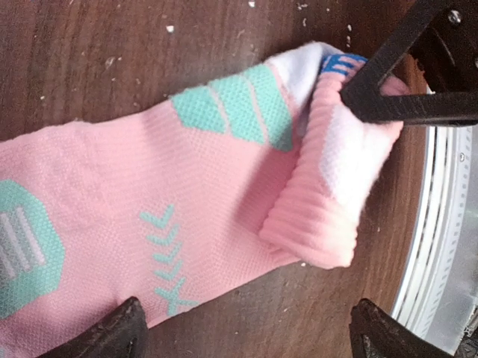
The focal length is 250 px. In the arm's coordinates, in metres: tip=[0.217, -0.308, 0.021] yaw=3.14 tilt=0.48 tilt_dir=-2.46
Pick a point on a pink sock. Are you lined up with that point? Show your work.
Pink sock: pixel (146, 205)
Where the gripper would land: (231, 292)
Offset right in the picture ≈ -0.035 m
Offset up in the picture ≈ 0.046 m
Picture right, in the arm's axes = (cos(yaw), sin(yaw)) = (cos(3.14), sin(3.14)) = (-1.000, 0.002)
Picture up, in the arm's axes = (-sin(yaw), cos(yaw)) = (-0.002, -1.000)
Move = offset right · picture right + offset up · picture up = -0.035 · (-1.000, 0.002) + 0.046 · (-0.002, -1.000) = (0.035, -0.046) m
New position = tip + move = (0.217, -0.308) + (0.035, -0.046) = (0.252, -0.354) m
Length of the move = √(0.035² + (-0.046)²) = 0.058 m
Lined up (within 0.02 m)? 0.058 ≥ 0.02, so no
